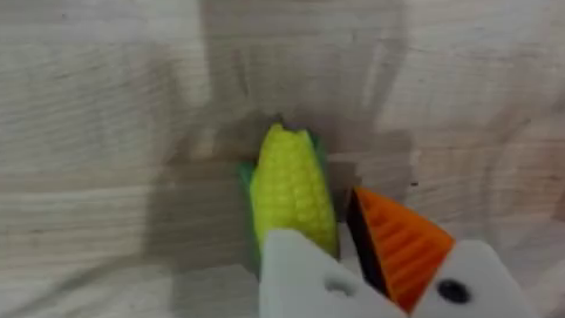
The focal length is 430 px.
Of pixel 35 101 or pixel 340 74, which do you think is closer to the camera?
pixel 35 101

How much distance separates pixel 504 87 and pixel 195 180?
144 mm

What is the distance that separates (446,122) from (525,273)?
143 millimetres

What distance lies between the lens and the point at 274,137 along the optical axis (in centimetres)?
16.0

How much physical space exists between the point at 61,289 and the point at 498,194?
0.22 meters

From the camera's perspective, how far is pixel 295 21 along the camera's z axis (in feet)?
0.52

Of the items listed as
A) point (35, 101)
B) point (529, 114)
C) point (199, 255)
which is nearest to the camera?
point (35, 101)

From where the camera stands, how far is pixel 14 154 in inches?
5.69

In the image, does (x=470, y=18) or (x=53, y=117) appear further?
(x=470, y=18)

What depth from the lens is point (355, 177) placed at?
0.20 metres

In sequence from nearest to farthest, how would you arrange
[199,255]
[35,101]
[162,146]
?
[35,101], [162,146], [199,255]

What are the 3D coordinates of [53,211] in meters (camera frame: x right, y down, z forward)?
(-0.089, 0.020, 0.159)

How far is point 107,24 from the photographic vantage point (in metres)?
0.14

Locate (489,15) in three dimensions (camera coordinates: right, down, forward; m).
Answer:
(0.083, -0.057, 0.183)

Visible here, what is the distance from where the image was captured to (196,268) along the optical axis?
0.636 feet

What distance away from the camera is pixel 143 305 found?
0.19m

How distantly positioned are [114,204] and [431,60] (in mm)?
142

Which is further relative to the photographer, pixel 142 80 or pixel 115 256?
pixel 115 256

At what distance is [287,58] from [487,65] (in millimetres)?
91

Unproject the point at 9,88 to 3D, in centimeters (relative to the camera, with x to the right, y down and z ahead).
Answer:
(-9.0, -2.3, 13.5)

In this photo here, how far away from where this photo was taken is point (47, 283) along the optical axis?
0.565ft

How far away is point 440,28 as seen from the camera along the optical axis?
17.8cm
